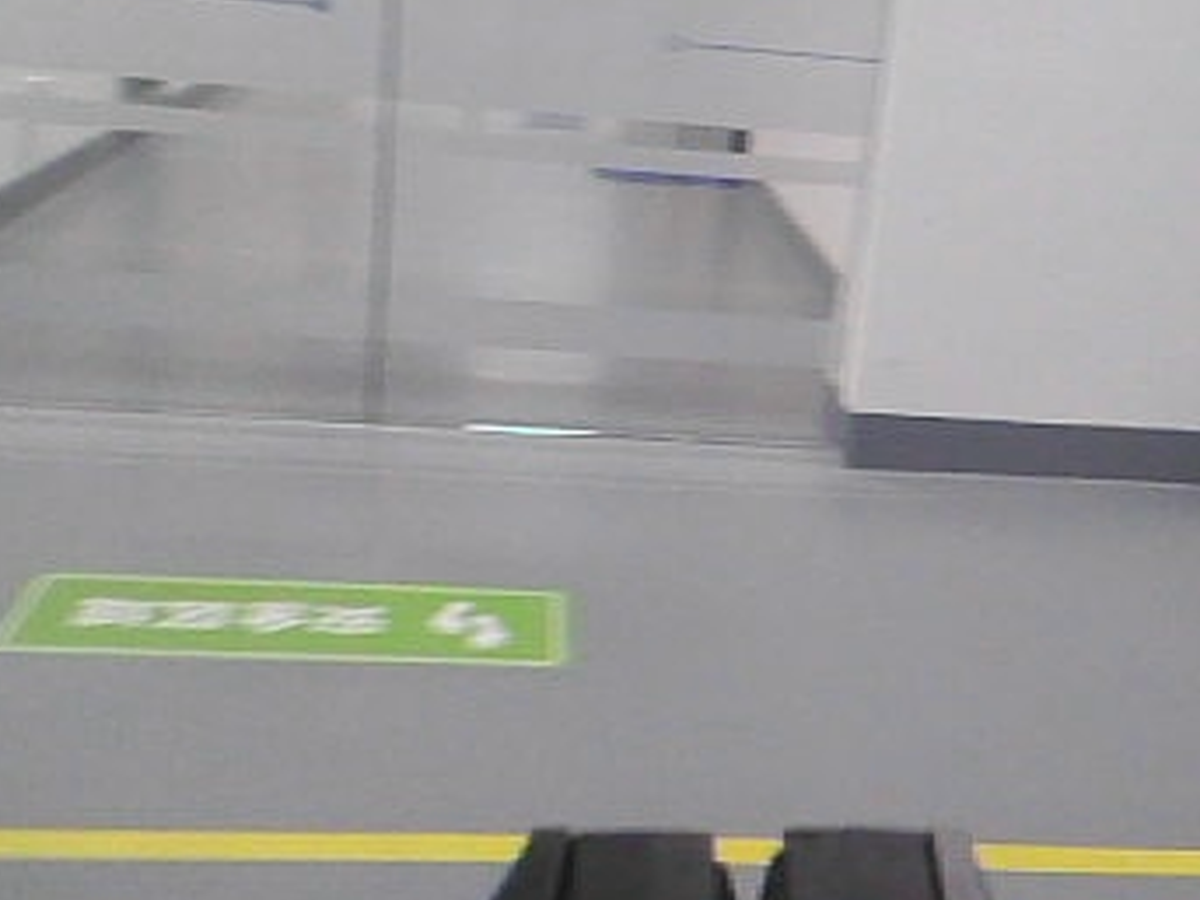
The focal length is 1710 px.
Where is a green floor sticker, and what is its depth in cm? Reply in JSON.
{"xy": [68, 611], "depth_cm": 240.1}
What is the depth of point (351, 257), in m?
3.194
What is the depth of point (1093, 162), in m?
3.263
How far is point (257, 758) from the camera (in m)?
2.055
